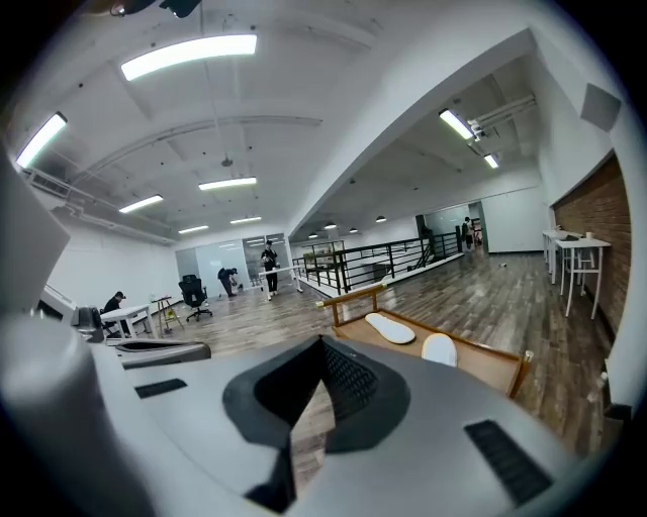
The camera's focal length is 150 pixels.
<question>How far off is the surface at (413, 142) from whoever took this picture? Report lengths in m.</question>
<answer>2.723 meters</answer>
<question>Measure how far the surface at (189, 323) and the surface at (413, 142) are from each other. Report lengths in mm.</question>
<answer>6750 millimeters</answer>
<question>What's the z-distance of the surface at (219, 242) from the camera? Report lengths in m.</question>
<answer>5.630 meters</answer>
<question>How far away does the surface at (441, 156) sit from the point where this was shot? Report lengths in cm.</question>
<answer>317.4 centimeters</answer>
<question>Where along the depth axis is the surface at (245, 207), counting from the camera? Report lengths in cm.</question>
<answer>574.6 centimeters</answer>
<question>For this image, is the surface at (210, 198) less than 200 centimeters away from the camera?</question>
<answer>no</answer>
